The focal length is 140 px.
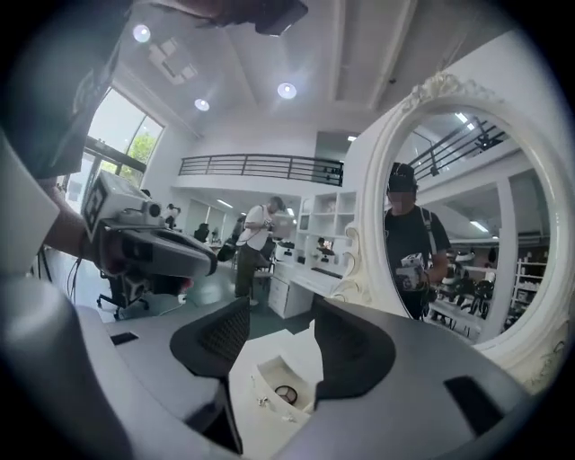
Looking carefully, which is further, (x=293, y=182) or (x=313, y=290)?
(x=293, y=182)

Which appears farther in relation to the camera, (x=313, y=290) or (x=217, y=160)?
(x=217, y=160)

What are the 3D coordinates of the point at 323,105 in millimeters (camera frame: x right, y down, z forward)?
(1195, -3843, 3250)

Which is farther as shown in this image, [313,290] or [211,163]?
[211,163]

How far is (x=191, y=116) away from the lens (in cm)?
340.7

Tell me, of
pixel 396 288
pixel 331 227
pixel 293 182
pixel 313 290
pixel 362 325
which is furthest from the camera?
pixel 293 182

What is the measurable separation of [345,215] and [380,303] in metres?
1.60

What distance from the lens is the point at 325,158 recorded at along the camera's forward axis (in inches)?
145.37

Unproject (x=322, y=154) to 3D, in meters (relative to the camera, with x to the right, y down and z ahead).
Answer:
(1.105, -2.236, 3.705)

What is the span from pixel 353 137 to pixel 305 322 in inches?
198.92

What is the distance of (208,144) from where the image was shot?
4.05m

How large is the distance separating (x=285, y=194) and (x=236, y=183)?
151.7 centimetres

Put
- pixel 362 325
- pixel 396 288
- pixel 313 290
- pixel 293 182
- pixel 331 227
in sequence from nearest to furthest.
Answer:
pixel 362 325 → pixel 396 288 → pixel 313 290 → pixel 331 227 → pixel 293 182

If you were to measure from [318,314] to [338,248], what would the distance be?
276.7cm

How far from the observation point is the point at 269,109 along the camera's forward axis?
3.56 meters

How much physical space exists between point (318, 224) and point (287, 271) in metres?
0.87

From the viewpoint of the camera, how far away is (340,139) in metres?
3.67

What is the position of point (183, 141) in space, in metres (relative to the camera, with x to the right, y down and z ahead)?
(-3.802, -3.277, 3.813)

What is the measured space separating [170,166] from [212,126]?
86.20 inches

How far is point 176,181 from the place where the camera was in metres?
4.03

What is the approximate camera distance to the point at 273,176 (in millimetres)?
3731

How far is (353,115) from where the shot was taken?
3258mm

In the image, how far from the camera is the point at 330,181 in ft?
11.81
